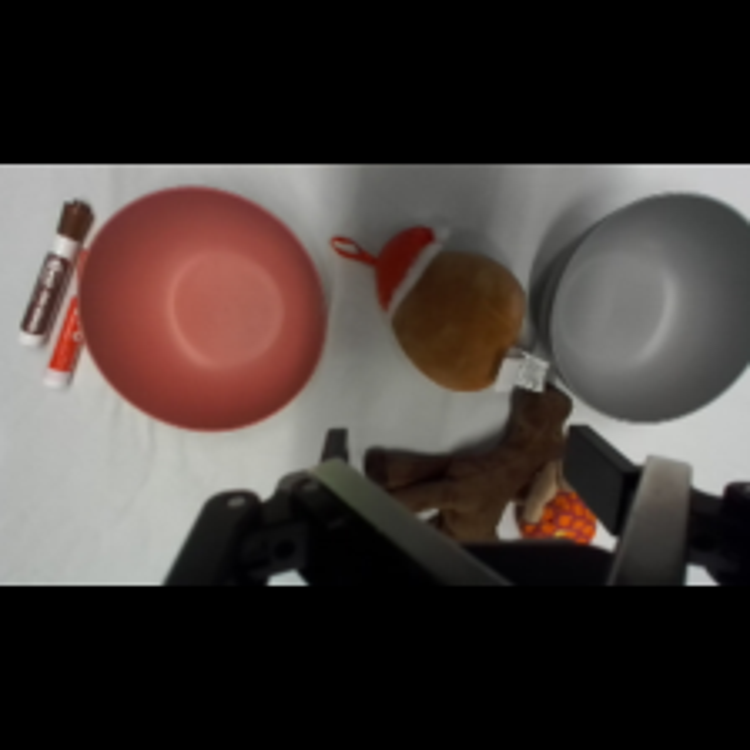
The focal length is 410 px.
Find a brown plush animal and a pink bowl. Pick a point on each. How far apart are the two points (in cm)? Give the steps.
Brown plush animal: pixel (487, 470), depth ≈ 35.4 cm
Pink bowl: pixel (202, 306), depth ≈ 34.4 cm
Offset in the image plane ≈ 28.3 cm
Depth offset = 35.4 - 34.4 = 1.0 cm
Straight-line distance = √(offset in the image plane² + depth offset²) = √(28.3² + 1.0²) = 28.3 cm
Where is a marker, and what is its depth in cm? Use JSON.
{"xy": [58, 289], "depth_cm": 32.7}
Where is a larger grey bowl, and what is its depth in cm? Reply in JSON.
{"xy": [661, 326], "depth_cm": 37.4}
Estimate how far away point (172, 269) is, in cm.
33.0
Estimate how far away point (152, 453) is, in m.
0.38
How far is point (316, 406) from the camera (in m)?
0.38
